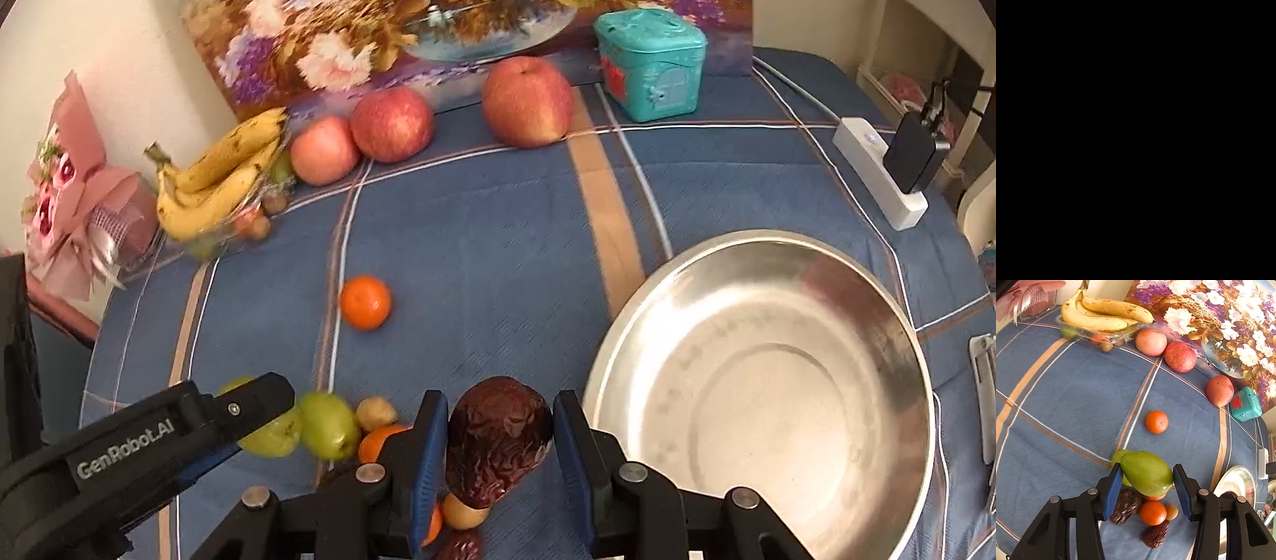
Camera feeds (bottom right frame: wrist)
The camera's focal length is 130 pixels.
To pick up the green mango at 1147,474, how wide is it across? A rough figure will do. 3 centimeters.
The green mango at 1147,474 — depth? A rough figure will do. 10 centimeters.
